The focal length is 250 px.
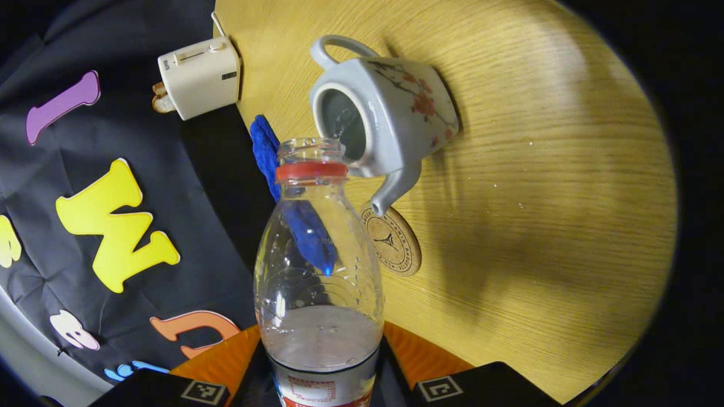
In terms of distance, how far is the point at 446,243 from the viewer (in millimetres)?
212

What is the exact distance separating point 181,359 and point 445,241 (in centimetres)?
91.2

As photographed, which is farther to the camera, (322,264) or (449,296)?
(449,296)

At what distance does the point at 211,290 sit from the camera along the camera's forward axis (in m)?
0.54

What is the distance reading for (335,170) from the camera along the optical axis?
9.7cm

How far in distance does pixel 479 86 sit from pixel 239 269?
26.41 inches

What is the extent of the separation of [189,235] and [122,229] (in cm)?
22.0

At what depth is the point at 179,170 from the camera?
1.642 feet

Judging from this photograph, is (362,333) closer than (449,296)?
Yes

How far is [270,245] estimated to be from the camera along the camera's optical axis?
0.298 feet

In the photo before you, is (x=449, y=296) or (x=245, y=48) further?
(x=245, y=48)

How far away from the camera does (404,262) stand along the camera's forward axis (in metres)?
0.27

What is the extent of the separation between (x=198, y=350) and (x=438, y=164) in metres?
0.87

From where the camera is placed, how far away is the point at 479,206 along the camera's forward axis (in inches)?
6.56

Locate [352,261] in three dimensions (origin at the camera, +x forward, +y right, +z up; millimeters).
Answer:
(94, -3, -26)

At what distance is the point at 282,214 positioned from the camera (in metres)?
0.09

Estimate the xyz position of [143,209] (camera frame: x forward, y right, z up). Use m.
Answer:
(0.449, -0.570, -0.002)
